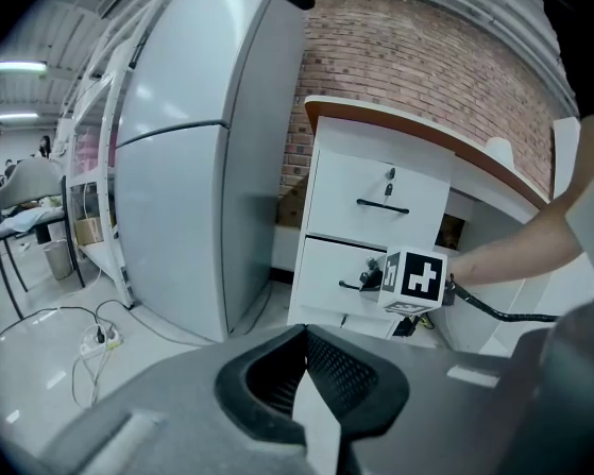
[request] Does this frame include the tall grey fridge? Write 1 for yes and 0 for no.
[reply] 1
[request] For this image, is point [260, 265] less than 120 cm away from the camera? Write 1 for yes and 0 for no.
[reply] 1
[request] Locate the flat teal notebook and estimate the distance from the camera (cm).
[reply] There isn't a flat teal notebook in this view.
